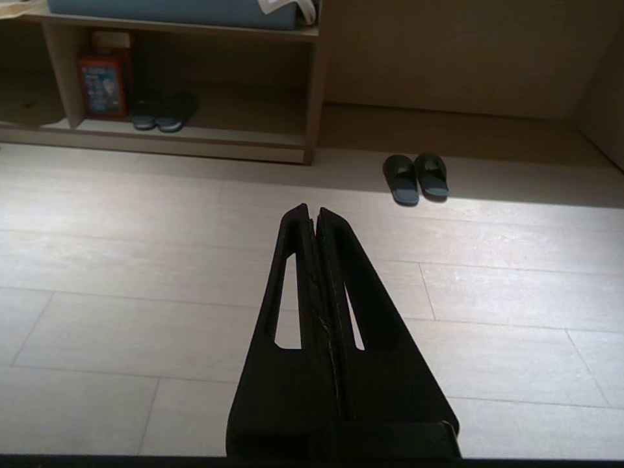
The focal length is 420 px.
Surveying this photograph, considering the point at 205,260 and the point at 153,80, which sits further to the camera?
the point at 153,80

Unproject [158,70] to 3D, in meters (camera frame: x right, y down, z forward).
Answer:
(-0.640, -0.683, 1.702)

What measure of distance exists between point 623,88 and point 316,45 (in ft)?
4.02

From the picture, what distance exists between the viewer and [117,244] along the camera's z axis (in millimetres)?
1064

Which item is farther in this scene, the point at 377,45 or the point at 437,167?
the point at 377,45

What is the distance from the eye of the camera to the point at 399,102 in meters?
1.86

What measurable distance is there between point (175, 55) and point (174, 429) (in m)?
1.46

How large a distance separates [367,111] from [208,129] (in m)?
0.74

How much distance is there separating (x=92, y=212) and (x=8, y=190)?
0.30 meters

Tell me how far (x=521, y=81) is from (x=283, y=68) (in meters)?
1.00

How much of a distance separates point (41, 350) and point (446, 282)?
94.7 centimetres

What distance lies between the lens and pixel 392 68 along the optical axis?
176.5 centimetres

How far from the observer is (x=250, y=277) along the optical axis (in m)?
1.03

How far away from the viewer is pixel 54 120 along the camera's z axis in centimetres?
138.0

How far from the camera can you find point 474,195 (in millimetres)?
1421

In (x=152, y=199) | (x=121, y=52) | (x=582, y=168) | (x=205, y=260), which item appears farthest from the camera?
(x=582, y=168)

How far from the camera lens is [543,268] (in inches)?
46.59

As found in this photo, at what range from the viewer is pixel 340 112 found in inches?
70.64

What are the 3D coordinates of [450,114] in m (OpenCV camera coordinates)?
(0.602, -0.528, 1.887)

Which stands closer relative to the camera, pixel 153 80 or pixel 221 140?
pixel 221 140

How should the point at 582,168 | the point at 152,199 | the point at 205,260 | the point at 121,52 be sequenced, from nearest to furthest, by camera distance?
the point at 205,260 → the point at 152,199 → the point at 121,52 → the point at 582,168

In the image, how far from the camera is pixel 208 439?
0.73m

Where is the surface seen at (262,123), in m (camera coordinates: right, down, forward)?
(-0.180, -0.402, 1.509)
